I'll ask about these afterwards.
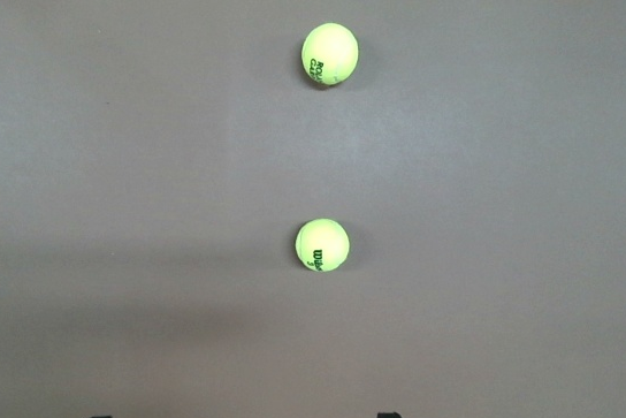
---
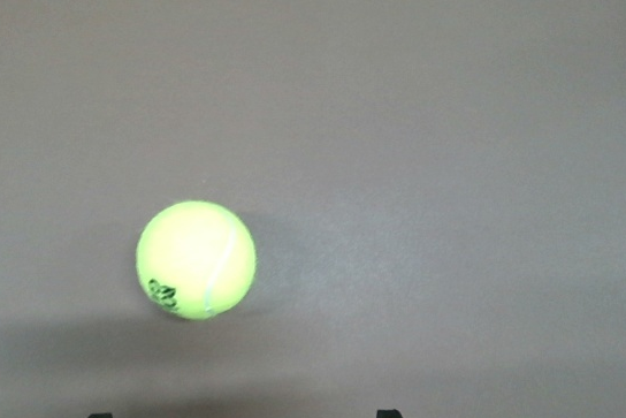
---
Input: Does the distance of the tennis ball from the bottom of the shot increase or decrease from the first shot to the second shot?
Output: Decrease.
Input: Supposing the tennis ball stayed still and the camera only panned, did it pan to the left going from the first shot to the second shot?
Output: No.
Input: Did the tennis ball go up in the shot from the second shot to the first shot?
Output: Yes.
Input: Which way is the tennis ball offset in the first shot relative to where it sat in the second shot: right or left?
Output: Right.
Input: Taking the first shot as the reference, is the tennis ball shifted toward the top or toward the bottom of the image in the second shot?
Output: Toward the bottom.
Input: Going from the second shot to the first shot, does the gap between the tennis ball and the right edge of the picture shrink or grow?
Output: Shrink.
